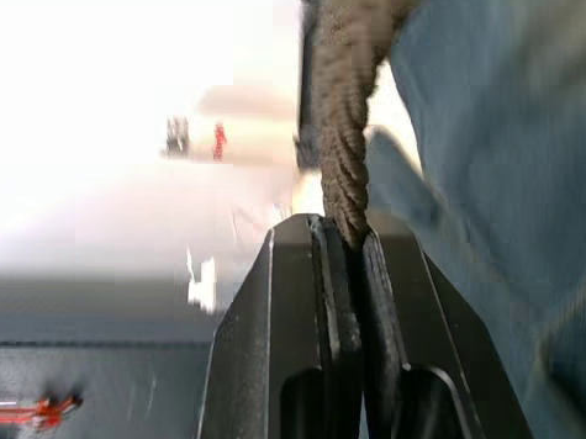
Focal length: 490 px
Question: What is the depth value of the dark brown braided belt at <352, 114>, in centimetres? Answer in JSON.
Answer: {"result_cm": 7.8}

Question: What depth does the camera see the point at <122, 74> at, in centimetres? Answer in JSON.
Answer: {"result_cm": 67.3}

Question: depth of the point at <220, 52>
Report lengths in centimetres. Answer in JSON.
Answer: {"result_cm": 65.3}

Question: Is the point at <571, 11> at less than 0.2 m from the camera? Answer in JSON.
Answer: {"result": true}

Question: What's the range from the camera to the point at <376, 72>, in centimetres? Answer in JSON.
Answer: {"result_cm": 7.7}

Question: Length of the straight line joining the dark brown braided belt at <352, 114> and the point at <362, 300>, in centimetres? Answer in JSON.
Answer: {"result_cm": 3.0}

